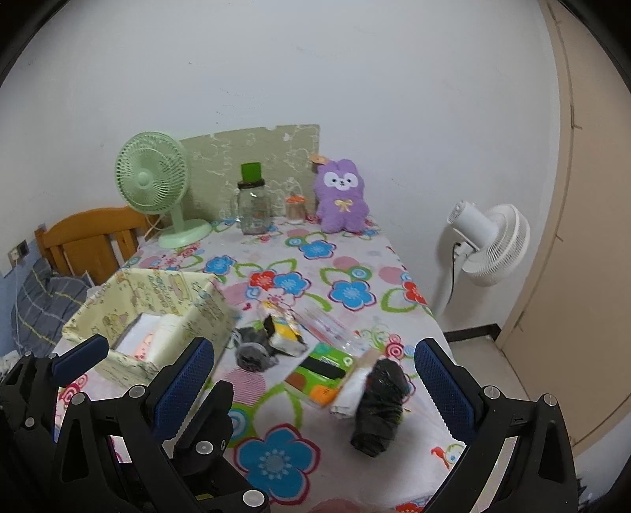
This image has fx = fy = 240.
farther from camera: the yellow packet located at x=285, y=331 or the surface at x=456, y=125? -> Looks like the surface at x=456, y=125.
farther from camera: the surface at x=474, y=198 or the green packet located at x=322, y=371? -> Looks like the surface at x=474, y=198.
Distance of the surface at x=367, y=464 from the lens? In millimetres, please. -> It's 177 mm away.
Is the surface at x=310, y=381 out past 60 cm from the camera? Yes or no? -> no
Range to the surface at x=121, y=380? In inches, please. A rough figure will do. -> The depth is 8 in.
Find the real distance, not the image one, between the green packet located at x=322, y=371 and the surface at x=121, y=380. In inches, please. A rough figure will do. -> About 10 in, straight-line.
